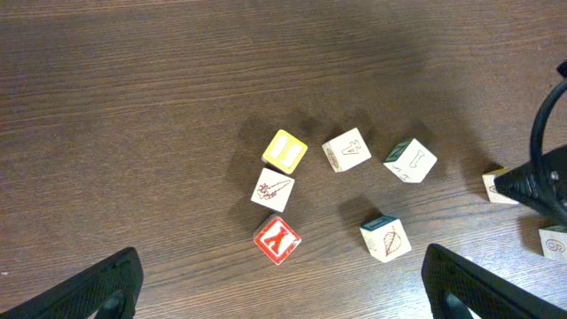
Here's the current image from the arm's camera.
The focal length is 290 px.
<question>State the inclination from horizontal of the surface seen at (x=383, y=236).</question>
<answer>about 1 degree</answer>
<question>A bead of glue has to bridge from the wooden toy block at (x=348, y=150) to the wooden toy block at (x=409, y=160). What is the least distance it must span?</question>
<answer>about 2 centimetres</answer>
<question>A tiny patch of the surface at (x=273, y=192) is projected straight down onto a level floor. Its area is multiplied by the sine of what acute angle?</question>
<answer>about 89 degrees</answer>
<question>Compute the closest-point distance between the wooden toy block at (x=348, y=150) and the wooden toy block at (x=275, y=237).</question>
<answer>about 7 centimetres</answer>
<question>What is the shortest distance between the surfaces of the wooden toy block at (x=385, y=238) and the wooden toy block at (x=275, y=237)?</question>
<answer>about 6 centimetres</answer>
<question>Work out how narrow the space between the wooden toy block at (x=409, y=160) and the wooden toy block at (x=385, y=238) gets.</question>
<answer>about 4 centimetres</answer>
